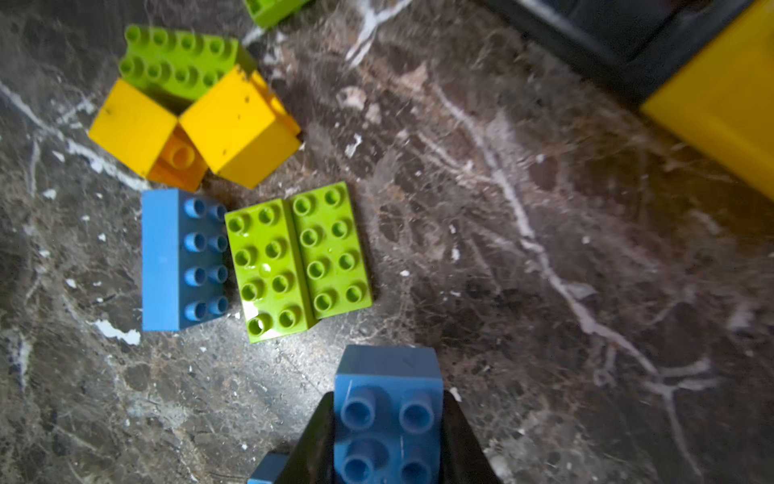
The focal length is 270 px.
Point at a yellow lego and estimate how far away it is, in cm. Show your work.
Position in the image: (135, 128)
Edges: (132, 169), (171, 114)
Span in the image = sqrt((171 - 132)**2 + (169 - 114)**2) = 67 px
Actual span ~ 3.2 cm
Distance from the camera = focal length * actual span / span in the image = 270 * 3.2 / 67 = 12.9 cm
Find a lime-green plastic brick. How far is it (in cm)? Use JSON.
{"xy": [323, 219], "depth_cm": 14.4}
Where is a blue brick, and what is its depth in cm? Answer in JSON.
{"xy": [184, 227], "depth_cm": 13.1}
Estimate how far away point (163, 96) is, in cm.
14.9
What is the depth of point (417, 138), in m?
0.150
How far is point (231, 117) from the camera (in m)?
0.127
